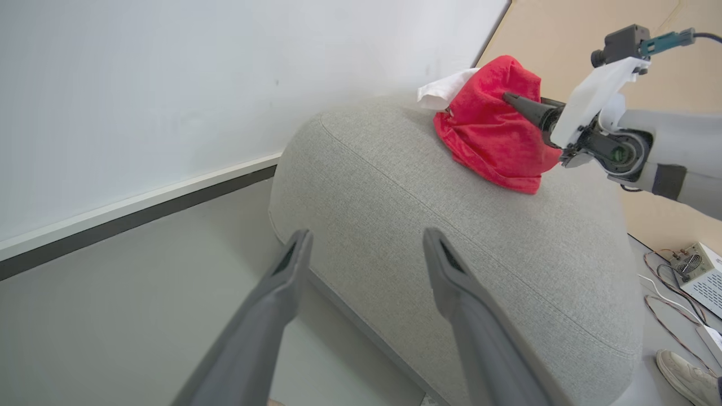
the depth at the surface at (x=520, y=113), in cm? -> 33.9
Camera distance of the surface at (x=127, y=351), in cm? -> 38.9
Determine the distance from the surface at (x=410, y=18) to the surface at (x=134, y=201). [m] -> 0.840
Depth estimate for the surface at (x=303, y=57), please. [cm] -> 59.4
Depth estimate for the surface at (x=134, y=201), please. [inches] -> 19.2
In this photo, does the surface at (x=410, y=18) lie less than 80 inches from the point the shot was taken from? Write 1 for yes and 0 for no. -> 1
